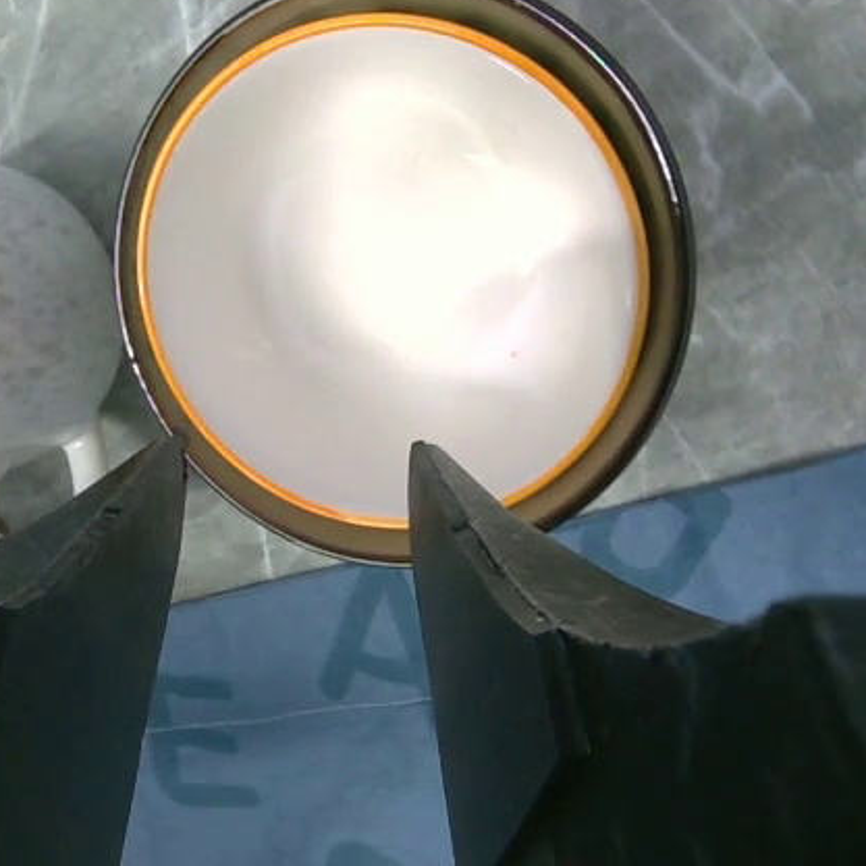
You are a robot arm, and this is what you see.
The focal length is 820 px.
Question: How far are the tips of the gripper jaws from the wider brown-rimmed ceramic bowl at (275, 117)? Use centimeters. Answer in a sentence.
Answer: The distance separating the wider brown-rimmed ceramic bowl at (275, 117) from the fingertips is 7.8 cm.

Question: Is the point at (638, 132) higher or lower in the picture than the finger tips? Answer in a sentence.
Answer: The point at (638, 132) is higher in the picture.

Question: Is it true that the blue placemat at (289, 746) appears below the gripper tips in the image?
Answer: Yes.

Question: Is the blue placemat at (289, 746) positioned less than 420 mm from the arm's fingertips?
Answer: Yes

